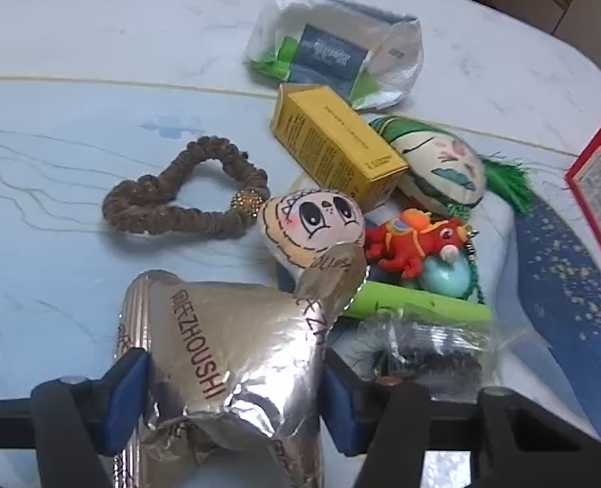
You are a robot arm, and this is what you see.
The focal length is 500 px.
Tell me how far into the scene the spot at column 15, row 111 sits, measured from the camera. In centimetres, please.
24.2
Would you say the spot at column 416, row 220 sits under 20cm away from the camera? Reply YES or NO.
NO
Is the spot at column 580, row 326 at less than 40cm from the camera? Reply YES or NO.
YES
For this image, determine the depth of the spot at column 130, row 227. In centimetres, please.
20.1
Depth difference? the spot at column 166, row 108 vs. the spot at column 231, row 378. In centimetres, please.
14.6
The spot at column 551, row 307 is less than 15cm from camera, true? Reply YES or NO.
NO
